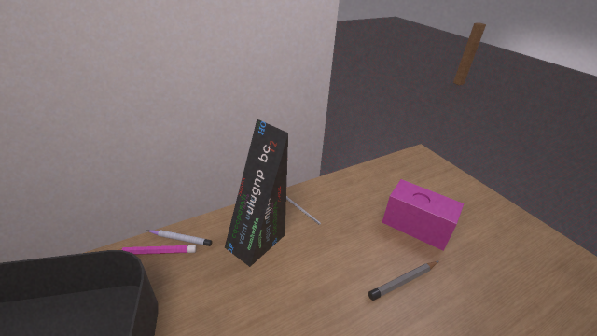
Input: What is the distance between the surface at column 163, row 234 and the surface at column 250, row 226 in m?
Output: 0.125 metres.
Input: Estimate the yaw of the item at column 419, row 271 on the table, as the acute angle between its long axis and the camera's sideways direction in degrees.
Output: 28°.
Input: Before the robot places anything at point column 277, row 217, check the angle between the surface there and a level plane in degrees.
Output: 90°.
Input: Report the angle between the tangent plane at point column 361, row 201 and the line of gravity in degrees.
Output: 90°.
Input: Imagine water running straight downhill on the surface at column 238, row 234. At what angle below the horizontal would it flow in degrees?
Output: 67°.
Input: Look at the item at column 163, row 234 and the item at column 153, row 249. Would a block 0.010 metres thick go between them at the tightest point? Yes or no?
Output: No.
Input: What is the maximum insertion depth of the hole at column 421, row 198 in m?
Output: 0.003 metres.
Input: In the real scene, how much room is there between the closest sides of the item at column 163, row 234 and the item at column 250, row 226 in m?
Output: 0.017 metres.
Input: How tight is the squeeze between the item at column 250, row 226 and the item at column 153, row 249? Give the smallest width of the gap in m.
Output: 0.035 metres.
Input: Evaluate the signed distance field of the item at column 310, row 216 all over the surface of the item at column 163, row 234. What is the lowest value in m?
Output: 0.107 metres.
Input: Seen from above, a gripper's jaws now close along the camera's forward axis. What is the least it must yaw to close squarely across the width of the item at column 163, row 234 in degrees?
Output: 11°.
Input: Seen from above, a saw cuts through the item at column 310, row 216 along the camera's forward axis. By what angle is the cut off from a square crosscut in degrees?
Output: 47°.
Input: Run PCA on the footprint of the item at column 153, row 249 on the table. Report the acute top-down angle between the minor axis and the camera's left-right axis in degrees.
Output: 83°.
